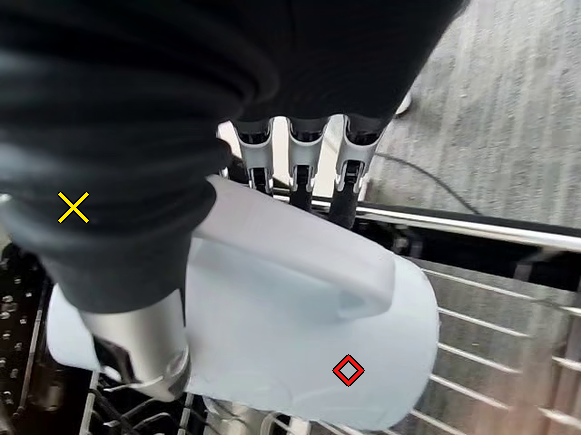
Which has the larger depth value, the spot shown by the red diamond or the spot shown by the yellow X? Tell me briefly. The spot shown by the red diamond.
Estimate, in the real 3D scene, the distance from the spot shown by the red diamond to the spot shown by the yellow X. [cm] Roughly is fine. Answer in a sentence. They're about 11 cm apart.
